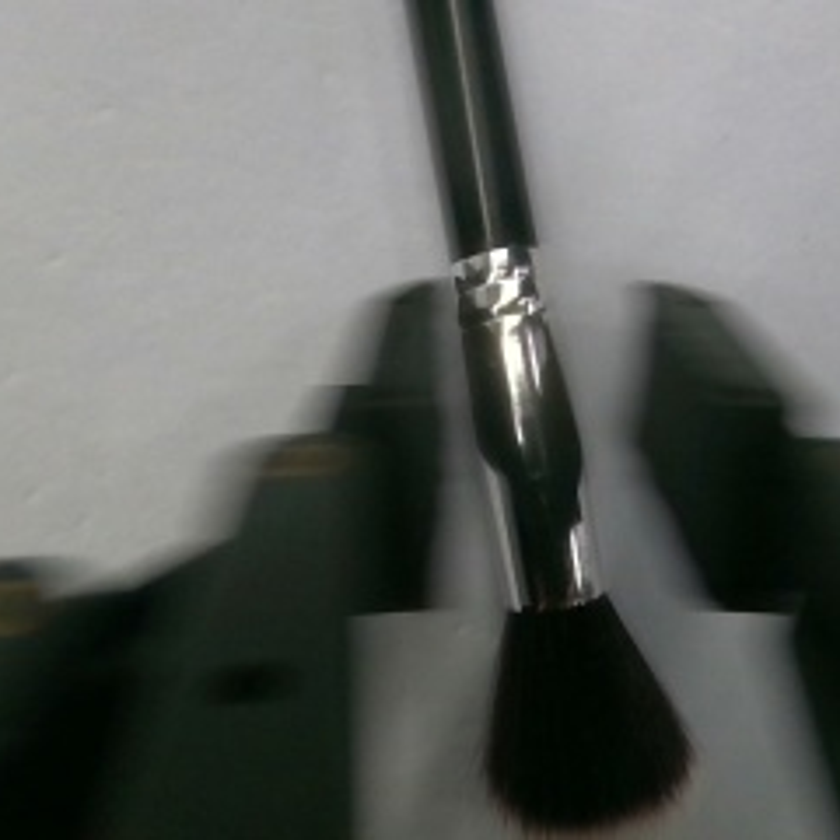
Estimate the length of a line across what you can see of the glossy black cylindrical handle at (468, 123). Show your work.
Real span: about 1.1 cm
Endpoints: (433, 130), (512, 115)
Span in pixels = sqrt((512 - 433)^2 + (130 - 115)^2) = 80 px
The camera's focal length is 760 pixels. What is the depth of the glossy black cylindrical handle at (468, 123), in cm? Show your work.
Depth = focal length * real span / span in pixels = 760 * 1.1 / 80 = 10.5 cm
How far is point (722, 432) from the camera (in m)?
0.077
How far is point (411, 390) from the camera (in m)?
0.081
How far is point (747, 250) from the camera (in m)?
0.109
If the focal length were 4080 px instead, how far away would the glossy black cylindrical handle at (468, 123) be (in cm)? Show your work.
Depth = focal length * real span / span in pixels = 4080 * 1.1 / 80 = 56.1 cm
